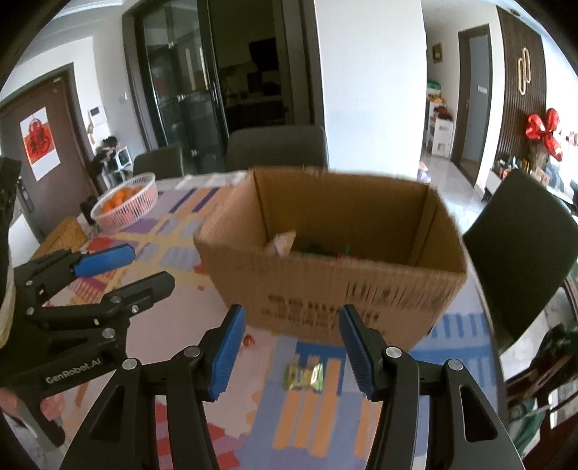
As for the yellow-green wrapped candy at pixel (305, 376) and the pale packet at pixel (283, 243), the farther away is the pale packet.
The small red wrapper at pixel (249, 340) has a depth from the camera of 9.8 inches.
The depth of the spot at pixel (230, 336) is 3.4 inches.
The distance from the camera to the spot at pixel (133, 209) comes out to 20.0 inches.
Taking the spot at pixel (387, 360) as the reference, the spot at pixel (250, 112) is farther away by 111.8 inches.
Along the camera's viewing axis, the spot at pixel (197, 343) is 10.4 inches out.
